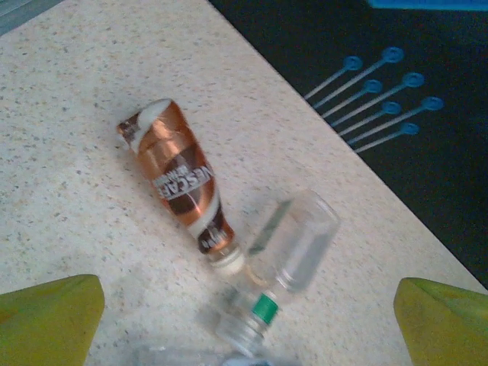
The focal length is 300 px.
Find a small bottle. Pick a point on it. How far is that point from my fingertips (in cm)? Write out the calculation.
Where the fingertips would meet: at (248, 291), depth: about 9.3 cm
Small bottle: at (158, 135), depth: about 23.4 cm
Ahead = object depth - fingertip depth = 23.4 - 9.3 = 14.1 cm
Right of the fingertips: about -6.9 cm
Down from the fingertips: about -7.1 cm
Straight-line distance = sqrt(ahead^2 + right^2 + down^2) = sqrt(14.1^2 + (-6.9)^2 + (-7.1)^2) = 17.2 cm
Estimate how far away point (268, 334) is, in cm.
30.4
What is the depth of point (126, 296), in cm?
25.1
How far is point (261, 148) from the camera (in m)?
0.355
